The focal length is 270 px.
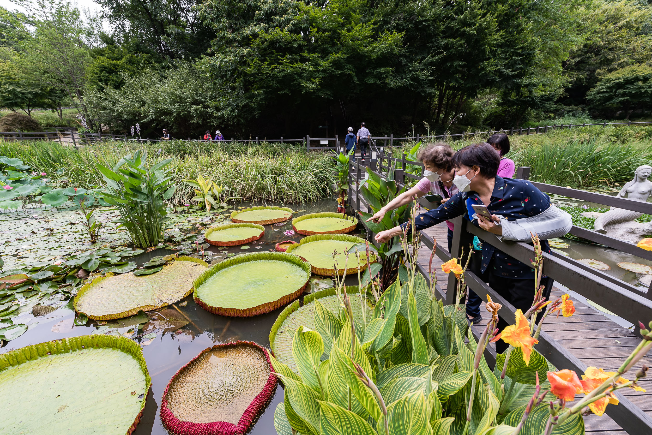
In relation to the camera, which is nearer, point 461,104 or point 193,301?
point 193,301

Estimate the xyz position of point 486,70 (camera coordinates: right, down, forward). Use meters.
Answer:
(7.81, -7.18, 13.29)

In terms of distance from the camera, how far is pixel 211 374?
1.62m

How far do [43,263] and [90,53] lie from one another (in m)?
25.1

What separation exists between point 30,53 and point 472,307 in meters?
29.2

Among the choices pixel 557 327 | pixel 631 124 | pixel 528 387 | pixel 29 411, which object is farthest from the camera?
pixel 631 124

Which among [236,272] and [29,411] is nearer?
[29,411]

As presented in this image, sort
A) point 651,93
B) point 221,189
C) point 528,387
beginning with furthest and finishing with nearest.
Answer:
point 651,93 → point 221,189 → point 528,387

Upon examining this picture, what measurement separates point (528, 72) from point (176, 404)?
61.5 ft

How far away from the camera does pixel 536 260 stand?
2.12ft

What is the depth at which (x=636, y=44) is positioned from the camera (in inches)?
758

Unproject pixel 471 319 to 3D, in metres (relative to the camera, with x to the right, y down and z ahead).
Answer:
(0.91, 0.64, 1.71)

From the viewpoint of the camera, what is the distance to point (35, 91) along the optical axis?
20031mm

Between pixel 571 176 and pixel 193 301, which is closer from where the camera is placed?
pixel 193 301

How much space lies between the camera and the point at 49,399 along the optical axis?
4.81ft

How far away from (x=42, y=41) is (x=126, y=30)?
5.14m

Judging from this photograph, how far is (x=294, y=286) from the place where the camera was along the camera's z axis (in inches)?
95.6

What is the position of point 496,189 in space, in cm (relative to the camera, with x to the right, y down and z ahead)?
(80, -13, 127)

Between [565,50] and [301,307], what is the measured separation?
77.1 feet

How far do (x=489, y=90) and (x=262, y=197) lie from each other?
1781 cm

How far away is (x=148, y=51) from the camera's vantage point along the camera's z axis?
1912cm

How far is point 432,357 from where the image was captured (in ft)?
3.22

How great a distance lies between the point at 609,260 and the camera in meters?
3.14
